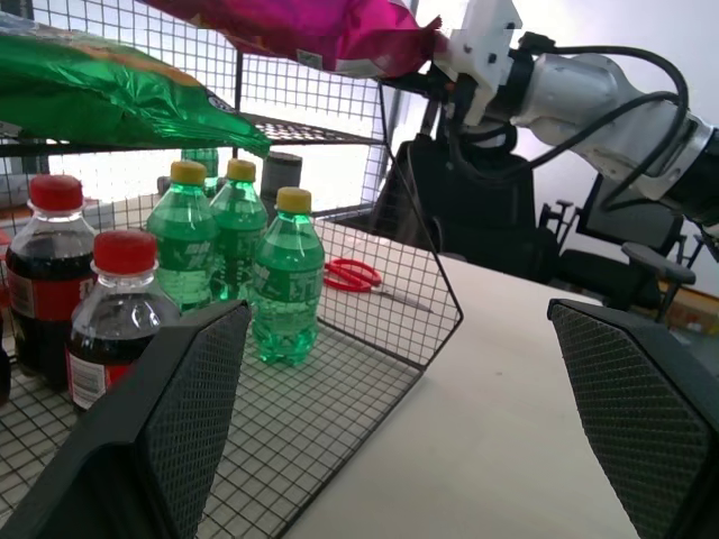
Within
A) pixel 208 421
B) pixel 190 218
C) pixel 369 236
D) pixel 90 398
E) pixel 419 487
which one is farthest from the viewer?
pixel 369 236

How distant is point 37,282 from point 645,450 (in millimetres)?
337

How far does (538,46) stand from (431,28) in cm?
7.7

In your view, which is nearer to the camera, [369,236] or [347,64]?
[347,64]

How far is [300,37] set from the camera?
11.04 inches

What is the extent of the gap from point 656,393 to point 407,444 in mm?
300

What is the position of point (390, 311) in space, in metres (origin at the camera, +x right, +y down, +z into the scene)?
(0.038, 0.050, 0.549)

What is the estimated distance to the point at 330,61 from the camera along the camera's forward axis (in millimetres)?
296

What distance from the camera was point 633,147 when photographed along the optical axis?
1.008 ft

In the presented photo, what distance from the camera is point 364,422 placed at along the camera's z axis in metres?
0.357

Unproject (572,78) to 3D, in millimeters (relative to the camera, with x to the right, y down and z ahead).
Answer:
(147, -134, 301)

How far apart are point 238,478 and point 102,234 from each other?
0.175m

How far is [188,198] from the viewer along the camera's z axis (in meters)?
0.381

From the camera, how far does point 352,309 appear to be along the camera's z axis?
0.532 m

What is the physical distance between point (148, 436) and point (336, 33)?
0.288m

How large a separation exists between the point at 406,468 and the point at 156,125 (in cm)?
27.5

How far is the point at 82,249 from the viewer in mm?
306

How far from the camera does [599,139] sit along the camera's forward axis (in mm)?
314

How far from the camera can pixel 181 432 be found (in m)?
0.067

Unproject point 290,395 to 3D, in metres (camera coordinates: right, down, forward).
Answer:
(-0.058, 0.105, 0.373)

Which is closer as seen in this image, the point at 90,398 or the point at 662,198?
the point at 90,398

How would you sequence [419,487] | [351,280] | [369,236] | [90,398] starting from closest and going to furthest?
[90,398] < [419,487] < [351,280] < [369,236]

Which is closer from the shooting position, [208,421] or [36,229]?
[208,421]
